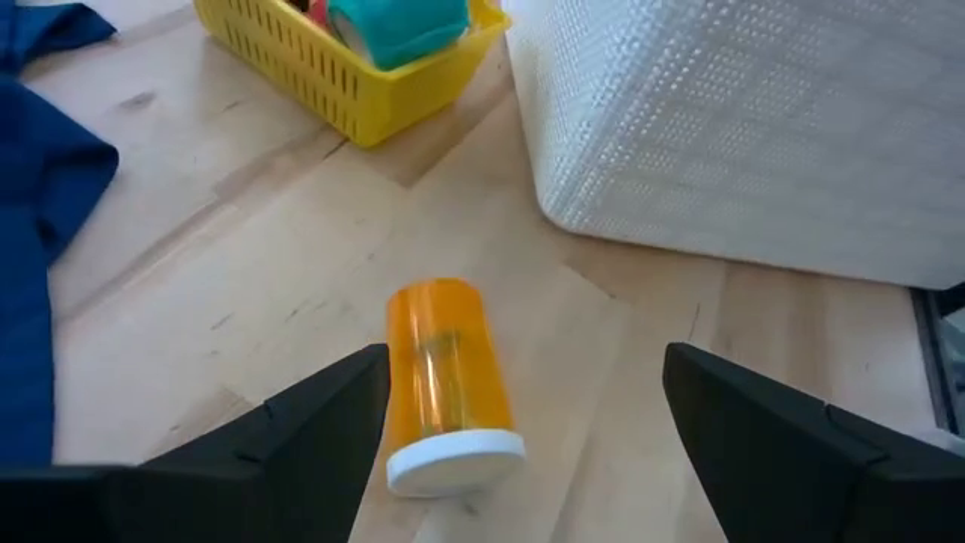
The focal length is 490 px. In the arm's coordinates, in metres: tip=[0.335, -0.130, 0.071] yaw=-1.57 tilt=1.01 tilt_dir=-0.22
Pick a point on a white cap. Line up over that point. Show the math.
White cap: pixel (454, 460)
Spot straight below the gripper: (469, 427)
Gap right in the picture ≈ -0.003 m
Gap up in the picture ≈ -0.008 m
Picture right, in the arm's axes = (cos(yaw), sin(yaw)) = (cos(-1.57), sin(-1.57)) = (0.001, -1.000)
Picture up, in the arm's axes = (-sin(yaw), cos(yaw)) = (1.000, 0.001)
Move = gap right × picture right + gap up × picture up = -0.003 × (0.001, -1.000) + (-0.008) × (1.000, 0.001) = (-0.008, 0.003) m
Goal = tip + move = (0.335, -0.130) + (-0.008, 0.003) = (0.327, -0.127) m
Length of the move = √((-0.008)² + 0.003²) = 0.009 m
Lined up before the move (within 0.02 m)? 0.009 < 0.02, so yes
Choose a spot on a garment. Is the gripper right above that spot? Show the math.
Garment: pixel (58, 163)
Spot straight below the gripper: (469, 427)
Gap right in the picture ≈ -0.160 m
Gap up in the picture ≈ 0.098 m
Picture right, in the arm's axes = (cos(yaw), sin(yaw)) = (cos(-1.57), sin(-1.57)) = (0.001, -1.000)
Picture up, in the arm's axes = (-sin(yaw), cos(yaw)) = (1.000, 0.001)
Move = gap right × picture right + gap up × picture up = -0.160 × (0.001, -1.000) + 0.098 × (1.000, 0.001) = (0.098, 0.160) m
Goal = tip + move = (0.335, -0.130) + (0.098, 0.160) = (0.433, 0.030) m
Length of the move = √(0.098² + 0.160²) = 0.188 m
Lined up (within 0.02 m)? 0.188 ≥ 0.02, so no
